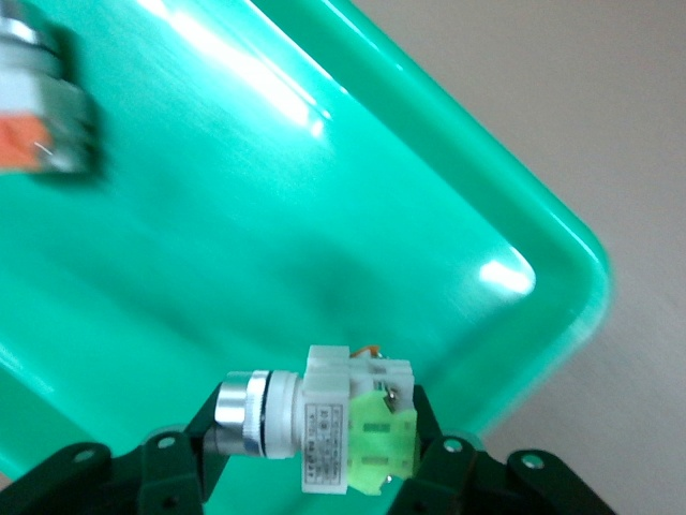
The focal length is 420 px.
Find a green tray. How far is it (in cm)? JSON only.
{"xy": [292, 193], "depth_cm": 18.4}
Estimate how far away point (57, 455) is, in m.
0.10
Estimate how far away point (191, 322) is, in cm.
19.8
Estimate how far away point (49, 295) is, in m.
0.20
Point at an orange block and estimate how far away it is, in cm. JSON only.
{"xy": [25, 133], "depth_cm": 15.8}
